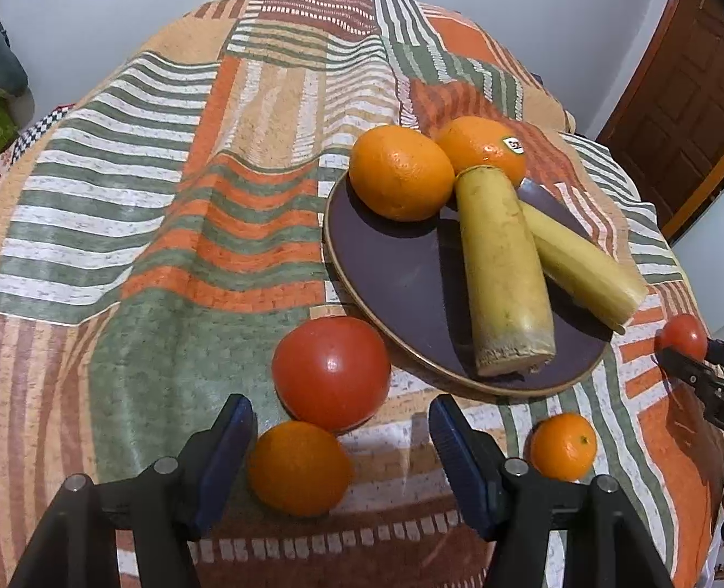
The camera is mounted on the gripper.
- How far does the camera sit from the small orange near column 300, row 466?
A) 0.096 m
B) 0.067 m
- A
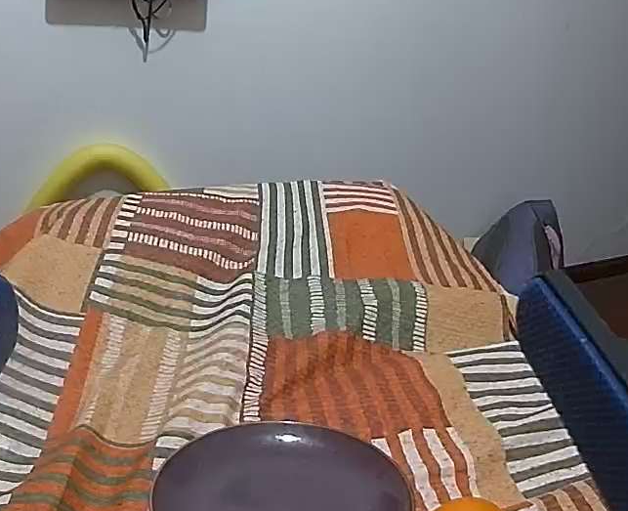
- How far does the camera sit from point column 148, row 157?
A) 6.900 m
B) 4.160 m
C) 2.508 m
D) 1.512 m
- D
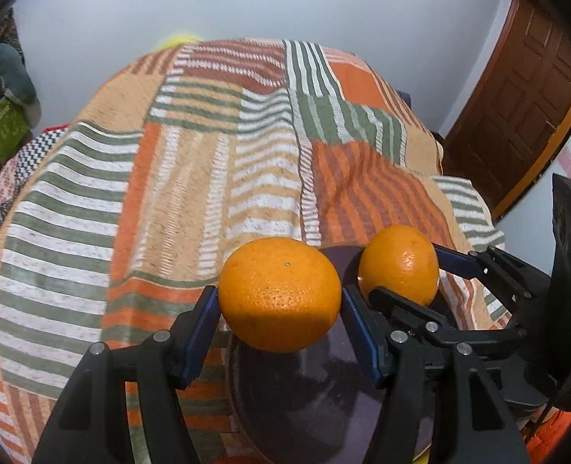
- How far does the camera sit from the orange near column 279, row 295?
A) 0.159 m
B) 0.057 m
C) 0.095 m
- C
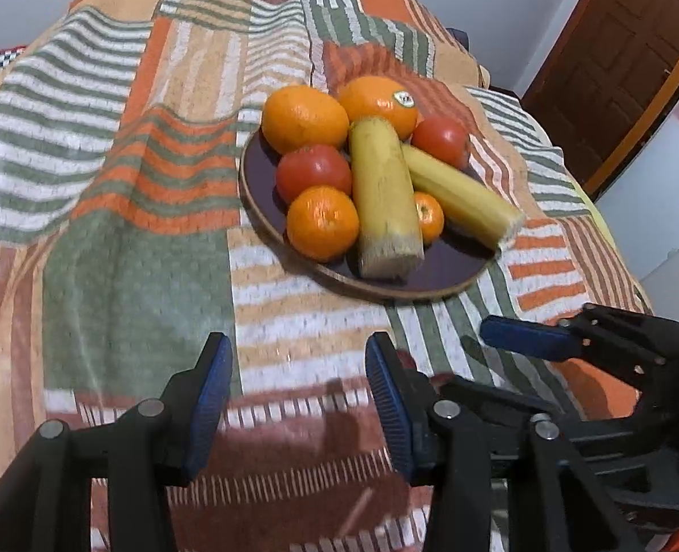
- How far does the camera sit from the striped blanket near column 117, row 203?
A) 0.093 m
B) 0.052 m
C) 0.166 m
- C
